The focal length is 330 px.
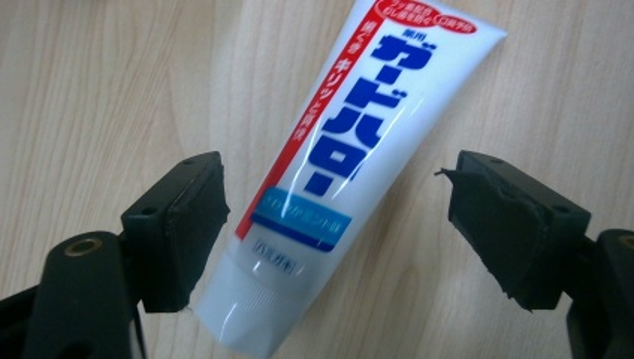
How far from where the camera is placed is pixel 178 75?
0.520 ft

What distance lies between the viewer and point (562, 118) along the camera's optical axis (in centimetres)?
13.1

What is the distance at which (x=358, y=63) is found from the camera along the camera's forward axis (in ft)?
0.399

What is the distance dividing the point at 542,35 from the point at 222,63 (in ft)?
0.461

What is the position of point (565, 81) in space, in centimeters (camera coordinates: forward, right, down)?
(13.1, 10.1, -4.0)

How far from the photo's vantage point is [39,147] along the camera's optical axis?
0.168m

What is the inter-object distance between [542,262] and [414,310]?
0.077 metres

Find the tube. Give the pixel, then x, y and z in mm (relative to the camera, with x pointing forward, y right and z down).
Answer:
[337,163], at (112, 7, -6)

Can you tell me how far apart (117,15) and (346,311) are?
18.4 centimetres

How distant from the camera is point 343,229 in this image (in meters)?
0.111

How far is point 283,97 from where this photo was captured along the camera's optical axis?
0.149 meters

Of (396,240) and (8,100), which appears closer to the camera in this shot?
(396,240)

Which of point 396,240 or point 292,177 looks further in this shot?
point 396,240

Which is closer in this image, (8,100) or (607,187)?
(607,187)

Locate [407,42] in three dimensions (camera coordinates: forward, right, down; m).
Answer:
(0.123, 0.034, -0.052)

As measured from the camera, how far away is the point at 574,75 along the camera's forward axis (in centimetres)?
13.1

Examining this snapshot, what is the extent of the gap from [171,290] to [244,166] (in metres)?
0.084

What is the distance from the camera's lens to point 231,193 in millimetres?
151
